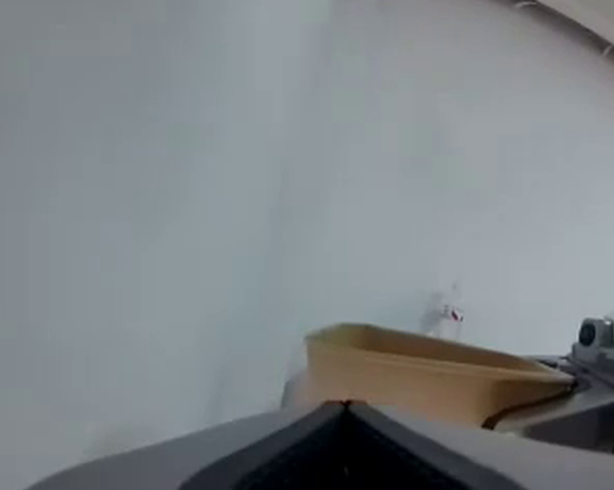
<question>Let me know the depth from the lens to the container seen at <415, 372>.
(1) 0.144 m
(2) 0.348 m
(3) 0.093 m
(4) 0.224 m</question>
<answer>(1)</answer>
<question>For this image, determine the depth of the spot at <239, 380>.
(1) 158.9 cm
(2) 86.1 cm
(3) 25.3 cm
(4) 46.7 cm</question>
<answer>(2)</answer>
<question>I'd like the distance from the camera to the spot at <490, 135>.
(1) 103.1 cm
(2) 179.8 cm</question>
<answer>(1)</answer>
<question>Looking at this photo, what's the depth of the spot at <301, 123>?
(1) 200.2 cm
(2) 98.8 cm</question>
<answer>(2)</answer>
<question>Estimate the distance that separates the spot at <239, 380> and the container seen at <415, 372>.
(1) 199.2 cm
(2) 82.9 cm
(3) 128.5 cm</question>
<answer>(2)</answer>
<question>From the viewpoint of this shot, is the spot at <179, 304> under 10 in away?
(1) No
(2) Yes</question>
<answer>(1)</answer>
